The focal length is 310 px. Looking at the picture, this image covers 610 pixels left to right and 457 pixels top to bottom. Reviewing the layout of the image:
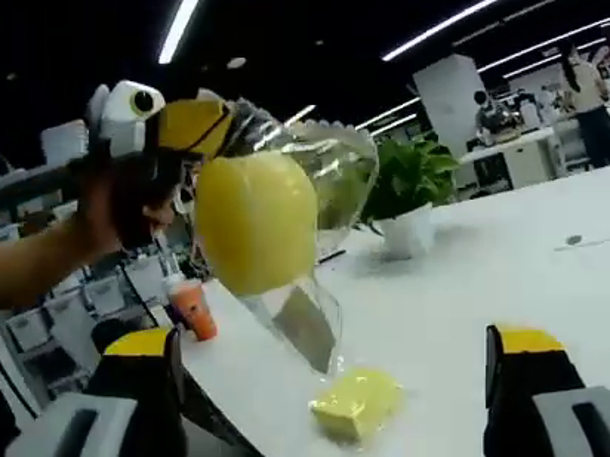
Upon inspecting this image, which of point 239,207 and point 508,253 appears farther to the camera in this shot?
point 508,253

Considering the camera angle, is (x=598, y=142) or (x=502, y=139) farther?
(x=502, y=139)

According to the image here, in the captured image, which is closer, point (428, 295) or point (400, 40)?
point (428, 295)

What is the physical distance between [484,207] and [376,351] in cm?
76.2

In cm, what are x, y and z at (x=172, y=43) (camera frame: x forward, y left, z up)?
(213.8, 117.6, 152.1)

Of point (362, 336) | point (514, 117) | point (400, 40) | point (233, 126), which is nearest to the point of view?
point (233, 126)

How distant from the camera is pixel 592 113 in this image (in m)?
1.578

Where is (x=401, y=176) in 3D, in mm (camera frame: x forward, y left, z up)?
(758, -246, 130)

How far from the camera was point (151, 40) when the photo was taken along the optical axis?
2275 mm

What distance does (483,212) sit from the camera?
36.56 inches

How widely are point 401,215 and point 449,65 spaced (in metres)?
5.524

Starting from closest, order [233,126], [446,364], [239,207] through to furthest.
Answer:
1. [239,207]
2. [233,126]
3. [446,364]

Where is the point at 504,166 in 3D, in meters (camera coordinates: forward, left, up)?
(2.956, -2.245, 0.659)

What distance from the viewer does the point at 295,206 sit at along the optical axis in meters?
0.146

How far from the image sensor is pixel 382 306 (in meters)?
0.619

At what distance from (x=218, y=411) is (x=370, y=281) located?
1.628ft

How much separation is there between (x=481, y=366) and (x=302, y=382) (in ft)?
0.894

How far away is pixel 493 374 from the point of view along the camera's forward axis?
0.264 feet

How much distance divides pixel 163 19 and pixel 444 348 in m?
2.929

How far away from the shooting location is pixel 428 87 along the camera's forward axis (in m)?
5.184

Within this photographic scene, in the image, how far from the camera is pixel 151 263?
7.218 feet

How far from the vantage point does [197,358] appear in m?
0.685

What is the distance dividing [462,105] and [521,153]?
280.6 centimetres
